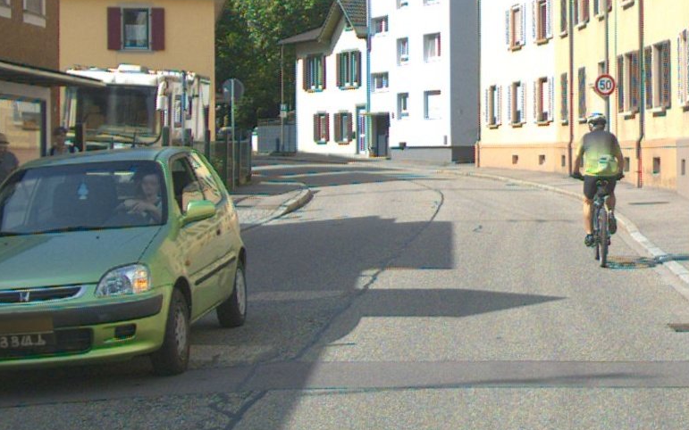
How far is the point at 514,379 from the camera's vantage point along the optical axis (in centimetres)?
905

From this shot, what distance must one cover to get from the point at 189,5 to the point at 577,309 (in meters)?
36.5

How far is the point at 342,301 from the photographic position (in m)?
13.6

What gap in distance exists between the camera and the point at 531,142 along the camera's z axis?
5386 centimetres

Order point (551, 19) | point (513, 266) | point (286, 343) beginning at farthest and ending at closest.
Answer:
point (551, 19) > point (513, 266) > point (286, 343)

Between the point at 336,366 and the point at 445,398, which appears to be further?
the point at 336,366

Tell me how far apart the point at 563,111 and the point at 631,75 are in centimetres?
1032

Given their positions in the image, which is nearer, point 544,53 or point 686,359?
point 686,359

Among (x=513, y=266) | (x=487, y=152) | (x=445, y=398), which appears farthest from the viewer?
(x=487, y=152)

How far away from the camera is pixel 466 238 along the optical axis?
21.4 metres

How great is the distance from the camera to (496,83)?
58737 millimetres

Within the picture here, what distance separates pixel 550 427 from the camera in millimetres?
7629

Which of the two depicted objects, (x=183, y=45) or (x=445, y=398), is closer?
(x=445, y=398)

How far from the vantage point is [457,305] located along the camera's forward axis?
13.1 m

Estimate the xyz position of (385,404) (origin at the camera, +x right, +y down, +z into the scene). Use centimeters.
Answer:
(24, 104, 844)

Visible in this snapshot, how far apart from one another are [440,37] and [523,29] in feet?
61.6

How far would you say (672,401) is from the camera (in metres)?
8.35

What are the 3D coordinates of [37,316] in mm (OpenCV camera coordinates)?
(-1909, 600, 9497)

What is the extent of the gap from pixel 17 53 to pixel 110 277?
14.4 meters

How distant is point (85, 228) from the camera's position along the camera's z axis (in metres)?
10.3

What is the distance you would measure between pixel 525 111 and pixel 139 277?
45.7 metres

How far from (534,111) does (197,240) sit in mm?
43455

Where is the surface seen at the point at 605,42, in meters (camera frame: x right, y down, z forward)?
(7.63, -4.83, 41.65)
